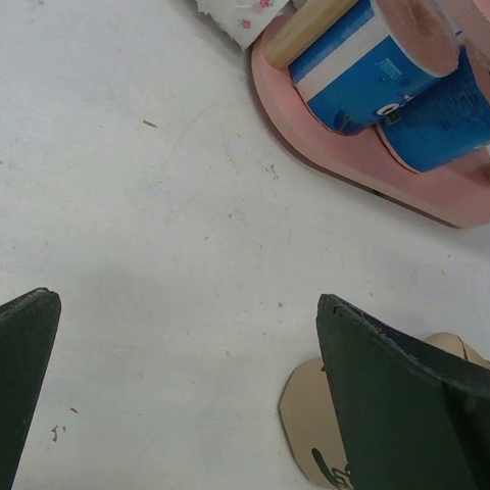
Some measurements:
distance gripper fingertips→the wooden post at pixel (283, 45)? Round it. Say it as you would aloud.
=> Thirty-three centimetres.
To center the gripper on the roll at pixel (385, 53), go left or right?
=> Right.
Compute the distance along the gripper's forward axis from the finger tips to the roll at pixel (385, 53). Round it. Say it as you would aloud.
=> Twenty-six centimetres.
